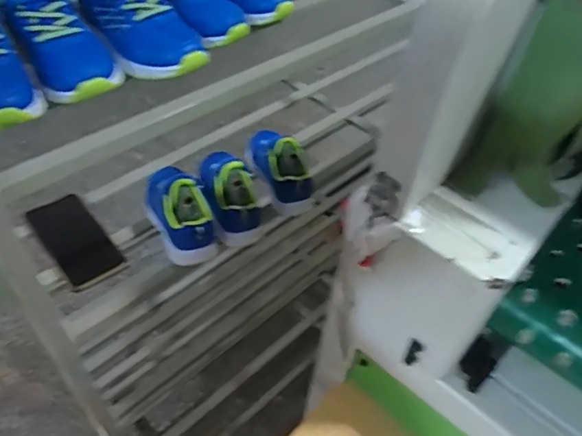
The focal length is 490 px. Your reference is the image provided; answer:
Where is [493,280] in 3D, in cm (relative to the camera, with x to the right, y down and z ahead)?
(16.5, 5.1, 39.7)

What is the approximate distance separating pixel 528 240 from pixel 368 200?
14.3cm

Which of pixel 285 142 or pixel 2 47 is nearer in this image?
pixel 2 47

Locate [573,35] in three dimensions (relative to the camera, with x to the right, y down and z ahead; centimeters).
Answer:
(22.4, -14.5, 38.7)

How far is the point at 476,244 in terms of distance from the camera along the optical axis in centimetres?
42.3

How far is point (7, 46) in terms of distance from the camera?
42.8cm

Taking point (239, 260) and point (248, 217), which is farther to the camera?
point (239, 260)

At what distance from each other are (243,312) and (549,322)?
0.966 m

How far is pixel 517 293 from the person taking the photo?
45.2cm

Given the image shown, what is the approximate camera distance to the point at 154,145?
0.747 m

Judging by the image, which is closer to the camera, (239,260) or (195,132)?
(195,132)

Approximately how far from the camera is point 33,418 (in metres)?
1.261

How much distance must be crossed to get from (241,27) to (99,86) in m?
0.175

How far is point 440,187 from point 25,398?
50.31 inches

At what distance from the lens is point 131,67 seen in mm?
477

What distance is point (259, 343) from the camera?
54.42 inches

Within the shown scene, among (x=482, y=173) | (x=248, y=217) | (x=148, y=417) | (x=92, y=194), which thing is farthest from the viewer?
(x=148, y=417)

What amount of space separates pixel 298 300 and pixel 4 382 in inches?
32.32

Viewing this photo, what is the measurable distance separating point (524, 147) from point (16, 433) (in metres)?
1.352

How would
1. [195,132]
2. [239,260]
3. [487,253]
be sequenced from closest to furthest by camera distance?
[487,253] → [195,132] → [239,260]

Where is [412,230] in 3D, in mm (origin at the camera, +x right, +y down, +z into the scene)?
(106, 11, 425)

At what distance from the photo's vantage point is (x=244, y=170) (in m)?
0.653

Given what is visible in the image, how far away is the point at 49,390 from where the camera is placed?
4.288ft
